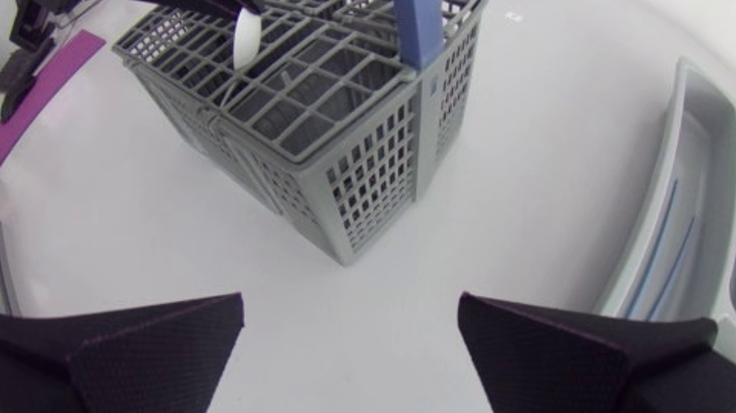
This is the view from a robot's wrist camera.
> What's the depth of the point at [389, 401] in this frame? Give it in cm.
Its depth is about 18.0 cm.
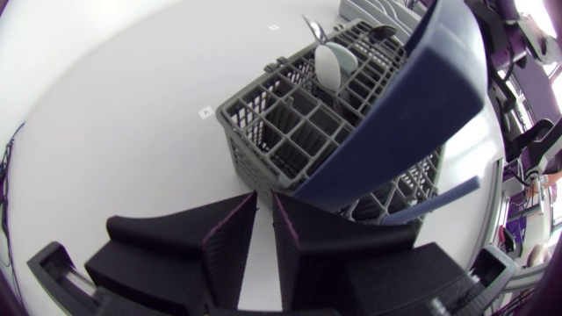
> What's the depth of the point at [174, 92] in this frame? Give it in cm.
Its depth is about 26.2 cm.
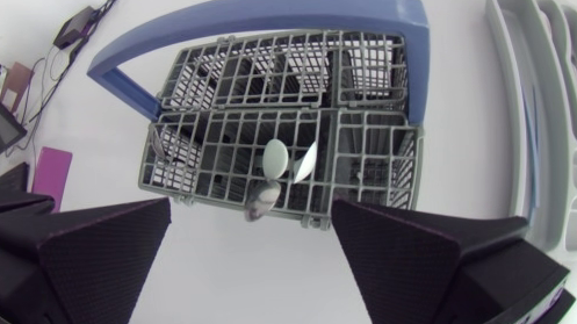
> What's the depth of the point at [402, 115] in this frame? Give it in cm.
Its depth is about 15.4 cm.
